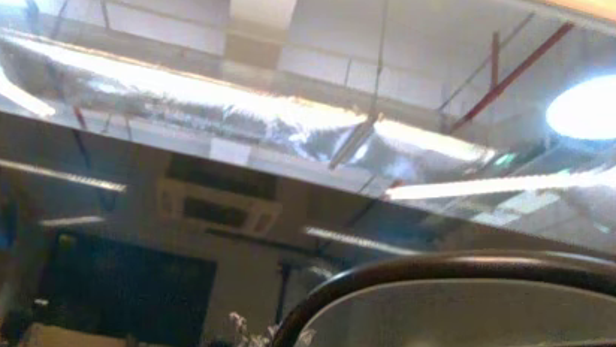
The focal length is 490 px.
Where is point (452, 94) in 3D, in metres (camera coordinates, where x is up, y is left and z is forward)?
(0.335, -0.615, 2.129)

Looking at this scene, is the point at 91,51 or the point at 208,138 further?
the point at 208,138

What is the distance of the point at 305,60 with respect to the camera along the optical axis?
2.082 meters

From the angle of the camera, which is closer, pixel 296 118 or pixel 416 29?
pixel 416 29

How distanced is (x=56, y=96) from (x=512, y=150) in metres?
2.057

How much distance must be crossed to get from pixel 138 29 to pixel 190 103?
0.374m

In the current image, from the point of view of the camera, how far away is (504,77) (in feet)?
6.569

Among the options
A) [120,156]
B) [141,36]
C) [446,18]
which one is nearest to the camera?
[120,156]

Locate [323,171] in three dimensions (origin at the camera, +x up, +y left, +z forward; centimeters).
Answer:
(0.9, -7.2, 234.9)

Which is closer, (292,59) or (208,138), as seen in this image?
(292,59)

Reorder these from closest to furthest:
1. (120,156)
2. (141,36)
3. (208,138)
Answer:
(120,156) → (141,36) → (208,138)

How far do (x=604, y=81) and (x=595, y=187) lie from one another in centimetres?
63.3

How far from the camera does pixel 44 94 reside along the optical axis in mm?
2112

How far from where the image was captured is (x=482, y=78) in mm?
2057

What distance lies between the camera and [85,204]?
29.51 inches

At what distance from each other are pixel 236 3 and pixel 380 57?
61.5 cm

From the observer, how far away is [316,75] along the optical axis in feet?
6.978

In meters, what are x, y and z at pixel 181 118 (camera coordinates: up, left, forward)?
(0.248, 0.578, 2.198)

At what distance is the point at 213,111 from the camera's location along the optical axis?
2177 millimetres

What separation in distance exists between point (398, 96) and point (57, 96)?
1513 millimetres

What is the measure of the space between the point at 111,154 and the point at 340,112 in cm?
153.1

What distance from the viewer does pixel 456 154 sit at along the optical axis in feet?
7.472

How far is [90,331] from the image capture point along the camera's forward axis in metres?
0.731
